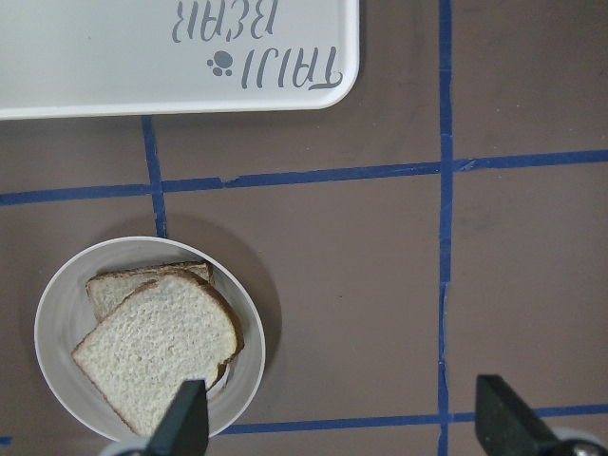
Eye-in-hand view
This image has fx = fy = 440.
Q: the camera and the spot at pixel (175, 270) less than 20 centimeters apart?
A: no
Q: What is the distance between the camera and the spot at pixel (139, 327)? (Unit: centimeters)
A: It's roughly 36.1 centimeters from the lens.
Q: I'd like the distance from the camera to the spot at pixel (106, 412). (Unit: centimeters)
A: Somewhere near 40.5 centimeters.
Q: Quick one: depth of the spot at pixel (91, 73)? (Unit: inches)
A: It's roughly 13.9 inches from the lens.
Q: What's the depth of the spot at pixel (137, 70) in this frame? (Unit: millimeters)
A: About 352 millimeters from the camera.
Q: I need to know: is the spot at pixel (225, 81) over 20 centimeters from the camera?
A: yes
